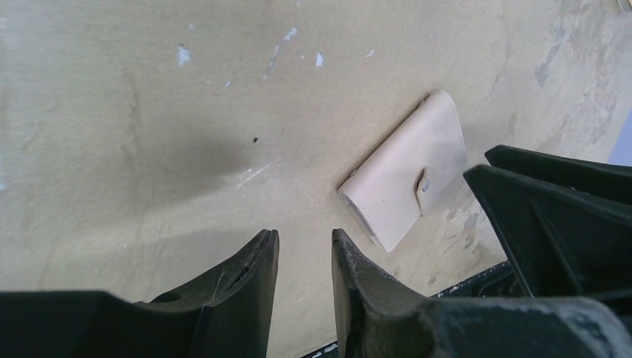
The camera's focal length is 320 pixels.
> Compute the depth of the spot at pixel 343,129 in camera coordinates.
Roughly 8.0 inches
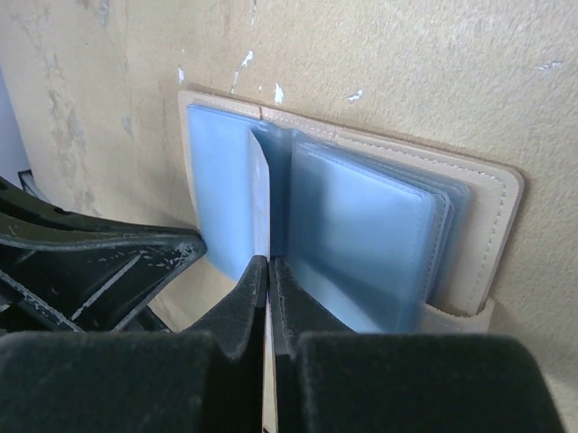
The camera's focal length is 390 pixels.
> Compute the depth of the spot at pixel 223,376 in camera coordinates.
Roughly 1.7 inches
